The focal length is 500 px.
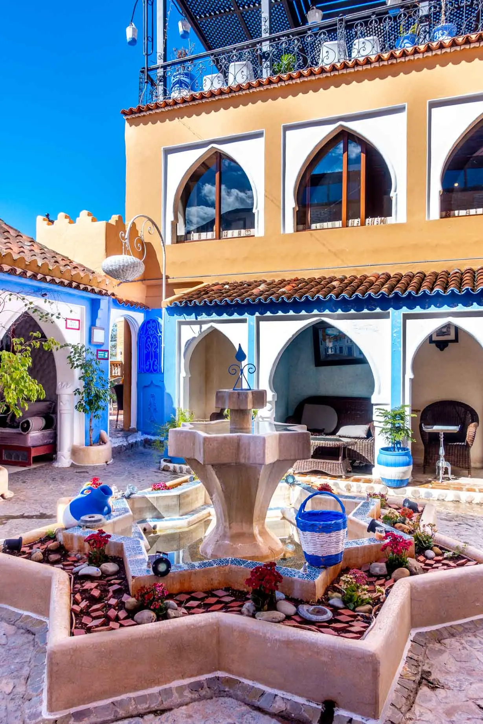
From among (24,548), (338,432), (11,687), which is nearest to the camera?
(11,687)

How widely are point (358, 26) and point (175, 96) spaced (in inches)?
162

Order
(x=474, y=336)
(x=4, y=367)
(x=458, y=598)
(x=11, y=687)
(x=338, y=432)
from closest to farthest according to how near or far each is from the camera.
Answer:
(x=11, y=687) < (x=458, y=598) < (x=4, y=367) < (x=474, y=336) < (x=338, y=432)

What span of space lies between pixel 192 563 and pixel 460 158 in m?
8.76

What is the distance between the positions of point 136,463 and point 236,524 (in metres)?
5.12

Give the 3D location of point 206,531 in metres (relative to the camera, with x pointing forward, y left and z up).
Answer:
(5.55, 0.39, -1.90)

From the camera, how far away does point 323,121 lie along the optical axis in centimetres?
981

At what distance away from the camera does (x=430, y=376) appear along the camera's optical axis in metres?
9.67

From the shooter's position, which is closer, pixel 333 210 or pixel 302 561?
pixel 302 561

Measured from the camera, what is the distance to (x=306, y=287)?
8812 millimetres

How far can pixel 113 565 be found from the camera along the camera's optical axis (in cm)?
411

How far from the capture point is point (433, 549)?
4.50m

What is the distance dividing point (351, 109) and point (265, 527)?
8.21 metres

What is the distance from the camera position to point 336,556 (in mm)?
3906

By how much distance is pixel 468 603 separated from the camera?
3779 millimetres

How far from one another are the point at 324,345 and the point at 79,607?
8.08 metres

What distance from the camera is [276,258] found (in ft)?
33.1

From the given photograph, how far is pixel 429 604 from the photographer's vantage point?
3.66 meters

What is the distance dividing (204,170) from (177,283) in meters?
2.63

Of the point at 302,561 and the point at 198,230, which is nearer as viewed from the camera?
the point at 302,561

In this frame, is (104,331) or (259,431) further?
(104,331)

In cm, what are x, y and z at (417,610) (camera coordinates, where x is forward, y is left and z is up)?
(362, -129, -182)

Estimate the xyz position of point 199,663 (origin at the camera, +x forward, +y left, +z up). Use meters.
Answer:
(3.03, 0.26, -1.84)
